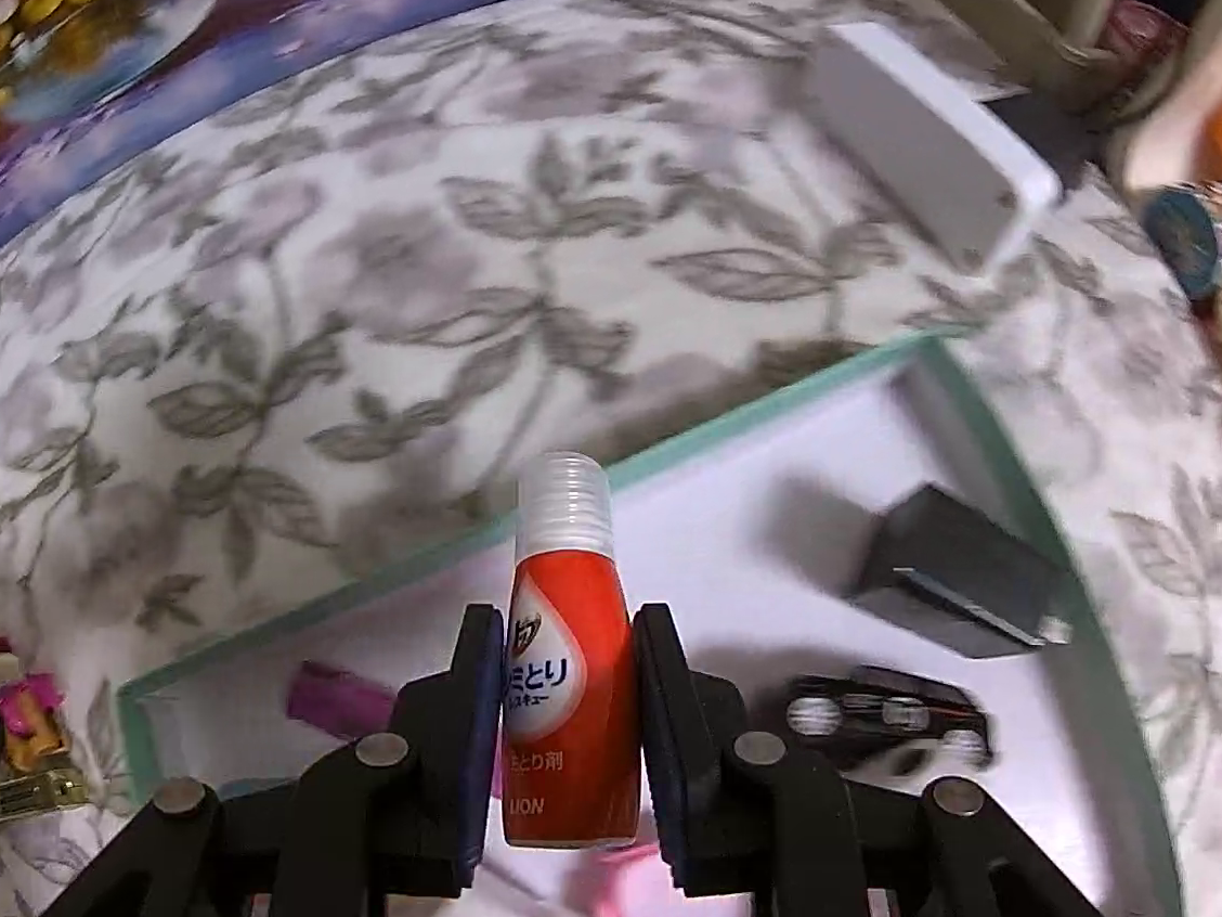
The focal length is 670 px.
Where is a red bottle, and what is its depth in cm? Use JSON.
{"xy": [571, 663], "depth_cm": 10.8}
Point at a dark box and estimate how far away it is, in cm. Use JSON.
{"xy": [959, 577], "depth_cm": 14.5}
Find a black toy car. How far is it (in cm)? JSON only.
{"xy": [888, 718], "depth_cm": 14.4}
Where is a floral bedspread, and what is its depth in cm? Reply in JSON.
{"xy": [347, 230], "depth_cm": 26.1}
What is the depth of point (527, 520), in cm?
12.8
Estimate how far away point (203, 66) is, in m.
0.288
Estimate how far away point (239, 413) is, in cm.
23.7
